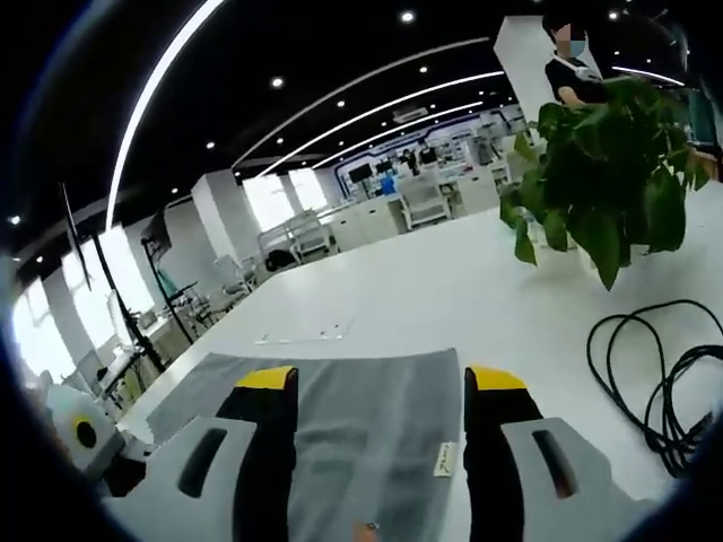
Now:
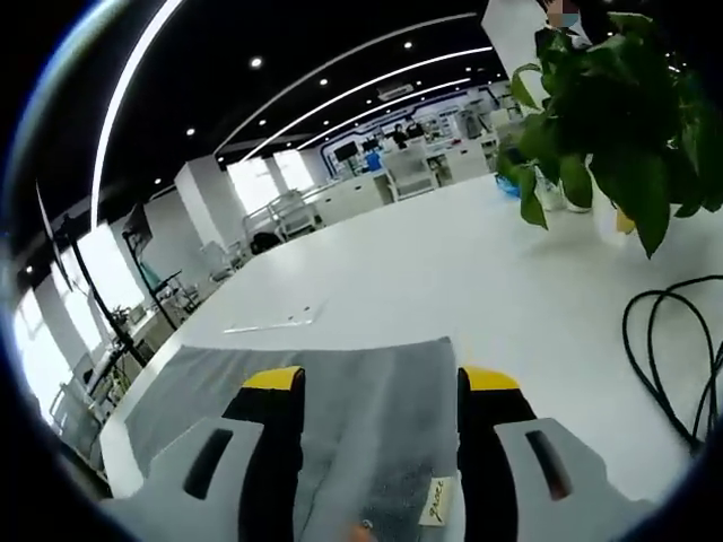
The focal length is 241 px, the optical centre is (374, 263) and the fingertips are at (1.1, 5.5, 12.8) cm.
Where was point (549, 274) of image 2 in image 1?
[536, 304]
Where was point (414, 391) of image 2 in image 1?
[425, 390]
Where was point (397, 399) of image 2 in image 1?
[411, 402]
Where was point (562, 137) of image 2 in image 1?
[549, 194]
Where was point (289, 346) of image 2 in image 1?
[323, 355]
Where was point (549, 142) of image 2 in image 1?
[539, 198]
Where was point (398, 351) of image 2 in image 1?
[413, 360]
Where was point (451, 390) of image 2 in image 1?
[456, 394]
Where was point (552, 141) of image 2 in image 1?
[542, 197]
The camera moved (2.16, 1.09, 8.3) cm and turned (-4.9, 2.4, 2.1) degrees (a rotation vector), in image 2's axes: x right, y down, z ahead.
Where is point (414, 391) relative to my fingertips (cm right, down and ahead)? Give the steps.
In image 1: (425, 390)
Lens distortion: too large to triangulate
Depth by eye ~ 19.4 cm
Right of the camera ~ 3.6 cm
Down from the camera ~ 11.6 cm
Offset = (right, down, depth) - fingertips = (3.6, 11.6, 19.4) - (1.1, 5.5, 12.8) = (2.5, 6.1, 6.6) cm
Between the fingers? no
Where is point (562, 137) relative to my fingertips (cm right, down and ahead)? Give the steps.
In image 1: (549, 194)
Lens distortion: too large to triangulate
Depth by eye ~ 16.7 cm
Right of the camera ~ 19.7 cm
Down from the camera ~ -13.3 cm
Offset = (right, down, depth) - fingertips = (19.7, -13.3, 16.7) - (1.1, 5.5, 12.8) = (18.6, -18.8, 3.9) cm
Between the fingers? no
